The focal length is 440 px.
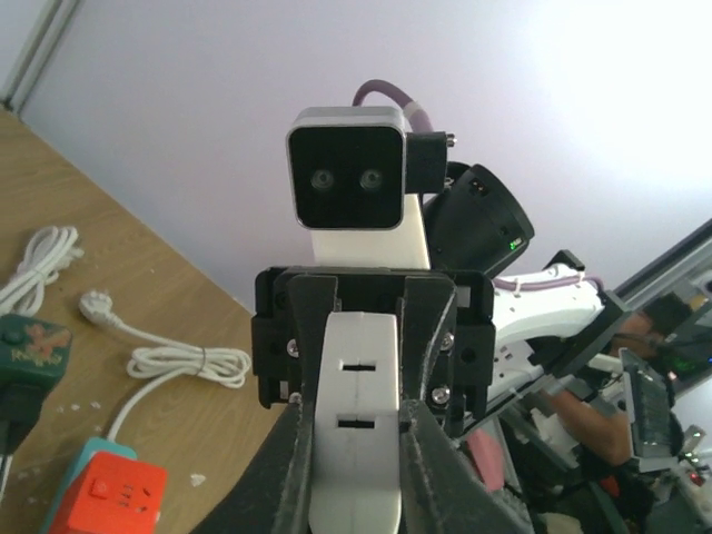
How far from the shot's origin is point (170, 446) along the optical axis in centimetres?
48.6

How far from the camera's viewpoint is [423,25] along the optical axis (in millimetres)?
643

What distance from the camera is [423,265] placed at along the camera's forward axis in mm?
198

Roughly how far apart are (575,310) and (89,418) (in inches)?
19.55

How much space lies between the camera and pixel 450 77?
664 millimetres

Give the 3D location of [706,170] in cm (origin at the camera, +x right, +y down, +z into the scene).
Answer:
(54.5, -15.6, 66.7)

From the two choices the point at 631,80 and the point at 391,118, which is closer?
the point at 391,118

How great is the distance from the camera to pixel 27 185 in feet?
1.999

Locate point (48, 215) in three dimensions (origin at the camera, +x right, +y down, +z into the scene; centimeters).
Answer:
(-42.5, -7.8, 60.0)

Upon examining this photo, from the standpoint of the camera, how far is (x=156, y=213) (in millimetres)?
790

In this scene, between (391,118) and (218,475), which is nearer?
(391,118)

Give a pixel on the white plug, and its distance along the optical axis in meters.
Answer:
(356,367), 0.093 meters

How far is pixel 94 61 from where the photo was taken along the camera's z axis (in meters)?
0.712

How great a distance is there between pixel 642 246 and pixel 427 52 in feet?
1.560

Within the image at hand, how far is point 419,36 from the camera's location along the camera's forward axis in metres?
0.649

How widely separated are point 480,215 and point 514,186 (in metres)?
0.510

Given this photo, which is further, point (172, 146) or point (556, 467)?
point (556, 467)

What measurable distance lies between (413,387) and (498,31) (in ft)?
2.185
